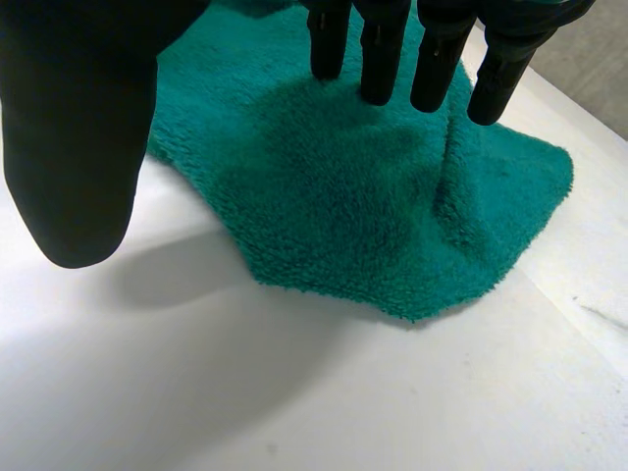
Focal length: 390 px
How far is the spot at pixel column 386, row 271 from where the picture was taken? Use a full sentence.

The depth of the spot at pixel column 386, row 271 is 176 millimeters.

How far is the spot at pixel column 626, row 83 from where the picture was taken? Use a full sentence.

The depth of the spot at pixel column 626, row 83 is 584 millimeters.

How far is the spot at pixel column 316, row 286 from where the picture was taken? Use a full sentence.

The depth of the spot at pixel column 316, row 286 is 165 millimeters.

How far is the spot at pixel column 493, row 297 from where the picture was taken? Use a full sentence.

The depth of the spot at pixel column 493, row 297 is 200 millimeters.

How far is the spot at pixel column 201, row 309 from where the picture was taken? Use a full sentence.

The depth of the spot at pixel column 201, row 309 is 146 millimeters.

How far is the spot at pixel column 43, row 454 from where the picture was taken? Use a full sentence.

The depth of the spot at pixel column 43, row 454 is 107 millimeters.

